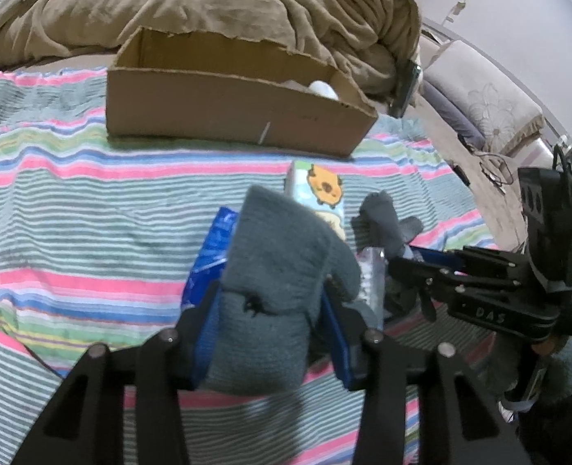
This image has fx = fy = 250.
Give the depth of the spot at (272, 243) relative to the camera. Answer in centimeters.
10.0 cm.

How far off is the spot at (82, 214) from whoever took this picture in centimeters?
12.6 cm.

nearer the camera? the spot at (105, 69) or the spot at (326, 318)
The spot at (326, 318).

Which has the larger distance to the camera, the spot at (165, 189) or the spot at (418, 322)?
The spot at (418, 322).

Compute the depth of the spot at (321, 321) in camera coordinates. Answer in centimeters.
10.5 cm.

